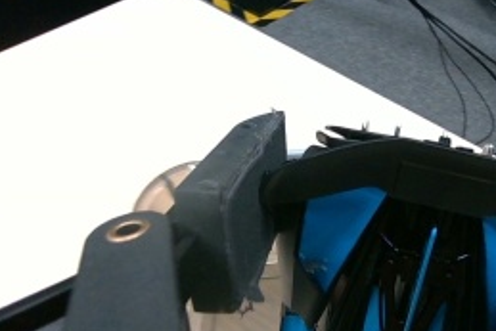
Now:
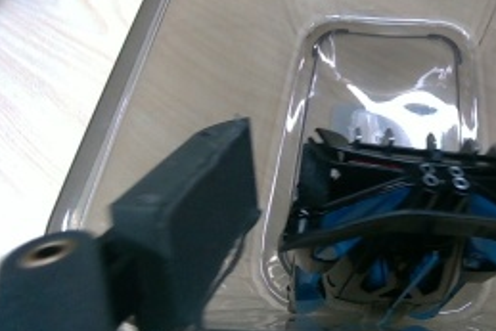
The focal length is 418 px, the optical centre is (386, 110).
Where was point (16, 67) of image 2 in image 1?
out of view
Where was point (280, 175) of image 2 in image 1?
out of view
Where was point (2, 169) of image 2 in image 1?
out of view
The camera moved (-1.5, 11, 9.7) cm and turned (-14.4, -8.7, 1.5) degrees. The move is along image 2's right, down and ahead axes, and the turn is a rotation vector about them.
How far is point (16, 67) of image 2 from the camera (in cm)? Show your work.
Match in image 1: out of view, so can't triangulate
Depth by eye ≈ 29.0 cm
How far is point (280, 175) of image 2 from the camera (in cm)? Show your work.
Match in image 1: out of view, so can't triangulate
Depth by eye ≈ 25.2 cm
